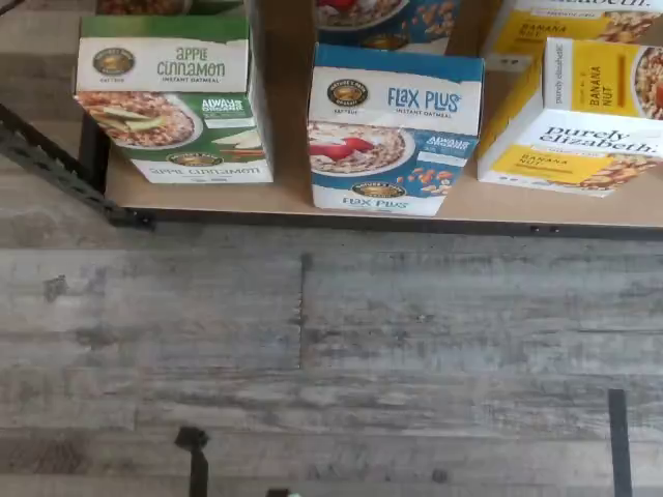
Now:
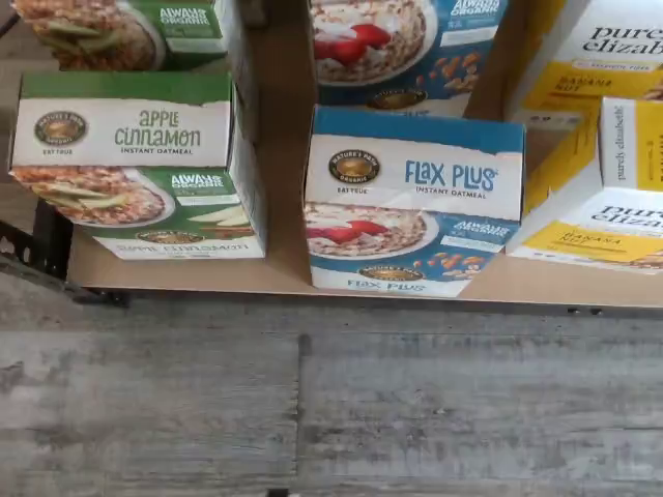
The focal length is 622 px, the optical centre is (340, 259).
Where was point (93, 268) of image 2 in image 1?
[127, 191]
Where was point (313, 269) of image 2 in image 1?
[314, 187]
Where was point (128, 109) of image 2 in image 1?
[167, 46]
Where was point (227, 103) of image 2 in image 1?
[245, 41]
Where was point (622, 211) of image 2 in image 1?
[562, 132]
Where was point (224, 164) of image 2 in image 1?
[244, 90]
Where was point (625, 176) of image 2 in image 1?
[562, 100]
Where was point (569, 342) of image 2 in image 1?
[532, 259]
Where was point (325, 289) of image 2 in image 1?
[324, 208]
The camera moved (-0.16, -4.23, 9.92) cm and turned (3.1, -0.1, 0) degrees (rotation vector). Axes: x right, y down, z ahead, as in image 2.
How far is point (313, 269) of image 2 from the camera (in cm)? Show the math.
In image 1: (314, 187)
Lens distortion: small
Without the rotation = (314, 187) rotated by (-3.1, 0.1, 0) degrees = (315, 221)
Disparity in y = 221 - 269 = -48 px
Pixels from centre = 221 - 259 = -38 px
Depth = (focal length * move down - pixels from centre * move ahead) / disparity = (622 * (-4.23) - (-38) * 9.92) / (-48) = (-2631.06 - (-376.96)) / (-48) = -2254.1 / (-48) = 47.0 cm
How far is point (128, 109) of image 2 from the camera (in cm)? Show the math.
In image 1: (167, 46)
Lens distortion: small
Without the rotation = (167, 46) rotated by (-3.1, 0.1, 0) degrees = (171, 83)
Disparity in x = 171 - 128 = 43 px
Pixels from centre = 171 - 340 = -169 px
Depth = (focal length * move right - pixels from centre * move ahead) / disparity = (622 * (-0.16) - (-169) * 9.92) / 43 = (-99.52 - (-1676.48)) / 43 = 1576.96 / 43 = 36.7 cm
